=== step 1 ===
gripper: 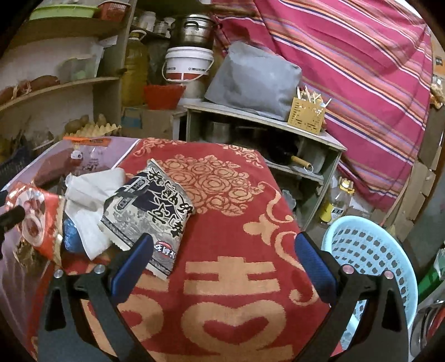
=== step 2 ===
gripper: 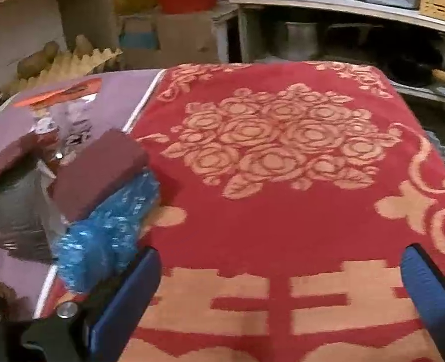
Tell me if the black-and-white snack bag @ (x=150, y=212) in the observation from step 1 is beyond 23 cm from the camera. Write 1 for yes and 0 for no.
0

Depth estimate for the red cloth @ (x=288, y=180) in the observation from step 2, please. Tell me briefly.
Somewhere near 25.4 cm.

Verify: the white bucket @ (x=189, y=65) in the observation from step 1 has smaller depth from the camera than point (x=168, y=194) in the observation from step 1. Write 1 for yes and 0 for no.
0

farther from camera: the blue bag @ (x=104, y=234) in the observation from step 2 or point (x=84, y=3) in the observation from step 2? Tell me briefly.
Point (x=84, y=3) in the observation from step 2 is farther.

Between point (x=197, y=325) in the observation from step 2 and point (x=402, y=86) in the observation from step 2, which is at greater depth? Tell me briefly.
Point (x=402, y=86) in the observation from step 2 is further away.

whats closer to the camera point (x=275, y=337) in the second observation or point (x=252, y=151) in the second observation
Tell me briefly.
Point (x=275, y=337) in the second observation, by the look of it.

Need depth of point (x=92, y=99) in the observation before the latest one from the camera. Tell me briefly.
The depth is 68.8 cm.

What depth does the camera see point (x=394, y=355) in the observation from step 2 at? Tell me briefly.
The depth is 13.2 cm.

